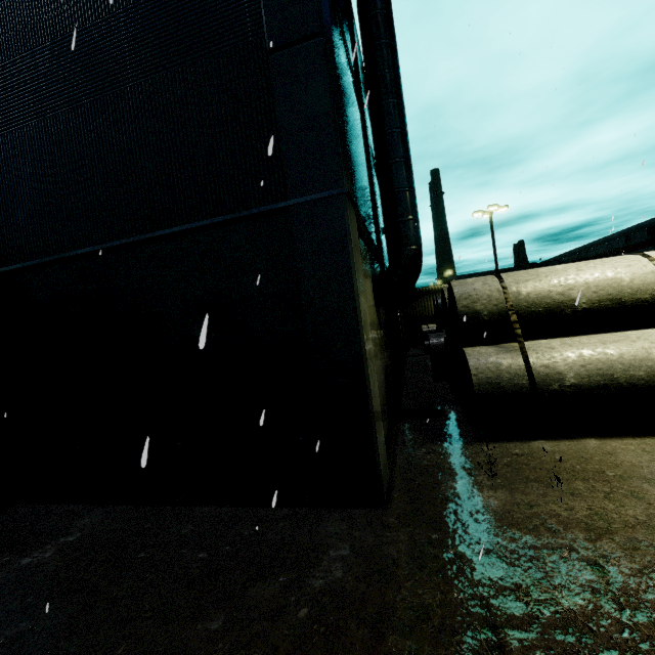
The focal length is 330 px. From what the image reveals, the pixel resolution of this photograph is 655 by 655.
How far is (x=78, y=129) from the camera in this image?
6695mm

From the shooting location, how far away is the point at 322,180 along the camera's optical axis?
5277 mm

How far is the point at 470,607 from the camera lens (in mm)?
3293

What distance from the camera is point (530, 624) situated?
3039mm

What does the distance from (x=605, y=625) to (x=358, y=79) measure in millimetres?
15976

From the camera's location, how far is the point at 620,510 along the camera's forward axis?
4.43m

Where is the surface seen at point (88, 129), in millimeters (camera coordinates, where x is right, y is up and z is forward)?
(-4840, 4011, 6633)

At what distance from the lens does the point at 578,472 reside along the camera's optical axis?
216 inches

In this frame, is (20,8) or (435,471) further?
(20,8)

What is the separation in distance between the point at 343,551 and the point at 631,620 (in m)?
2.91

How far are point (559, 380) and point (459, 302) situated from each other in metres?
2.70

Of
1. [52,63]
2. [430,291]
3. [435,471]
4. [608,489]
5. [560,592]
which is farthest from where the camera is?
[430,291]

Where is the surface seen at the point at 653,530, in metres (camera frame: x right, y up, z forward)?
(3.97, -2.48, 3.99)

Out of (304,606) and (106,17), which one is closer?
(304,606)

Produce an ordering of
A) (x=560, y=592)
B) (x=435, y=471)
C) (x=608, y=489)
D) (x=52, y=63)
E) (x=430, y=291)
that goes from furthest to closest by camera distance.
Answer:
1. (x=430, y=291)
2. (x=52, y=63)
3. (x=435, y=471)
4. (x=608, y=489)
5. (x=560, y=592)

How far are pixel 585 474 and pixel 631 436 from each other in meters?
2.15

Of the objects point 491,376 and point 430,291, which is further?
point 430,291

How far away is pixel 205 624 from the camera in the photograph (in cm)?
349

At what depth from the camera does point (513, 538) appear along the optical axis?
4.16 m

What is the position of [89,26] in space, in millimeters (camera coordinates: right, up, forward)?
(-4737, 6000, 6520)

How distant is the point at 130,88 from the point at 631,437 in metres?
12.0

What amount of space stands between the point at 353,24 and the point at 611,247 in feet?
190

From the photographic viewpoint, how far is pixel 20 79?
701cm
